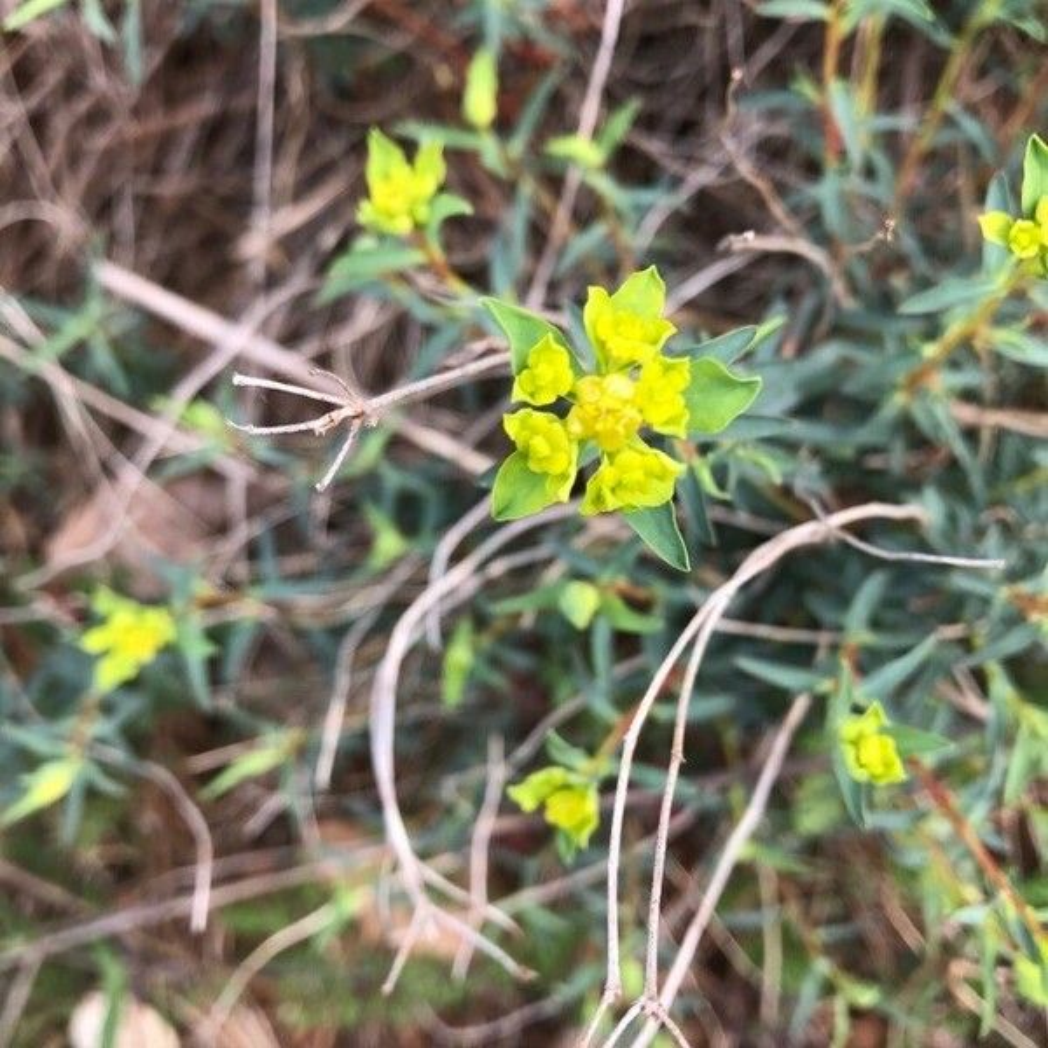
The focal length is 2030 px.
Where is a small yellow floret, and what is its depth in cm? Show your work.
Pixel: (631, 481)
Edges: (582, 500), (680, 463)
Span in the image = √((680 − 582)² + (500 − 463)²) = 105 px
Physical span ≈ 1.1 cm
Distance = focal length × physical span / span in the image = 2030 × 1.1 / 105 = 21.3 cm
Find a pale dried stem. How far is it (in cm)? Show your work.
Pixel: (673, 655)
Edges: (605, 1006), (851, 509)
Span in the image = √((851 − 605)² + (1006 − 509)²) = 555 px
Physical span ≈ 7.2 cm
Distance = focal length × physical span / span in the image = 2030 × 7.2 / 555 = 26.3 cm
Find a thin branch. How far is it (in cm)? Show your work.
Pixel: (727, 863)
Edges: (643, 1045), (804, 696)
Span in the image = √((804 − 643)² + (1045 − 696)²) = 384 px
Physical span ≈ 5.4 cm
Distance = focal length × physical span / span in the image = 2030 × 5.4 / 384 = 28.5 cm
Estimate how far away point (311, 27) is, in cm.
32.8
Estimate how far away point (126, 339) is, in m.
0.357
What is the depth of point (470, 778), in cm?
32.9
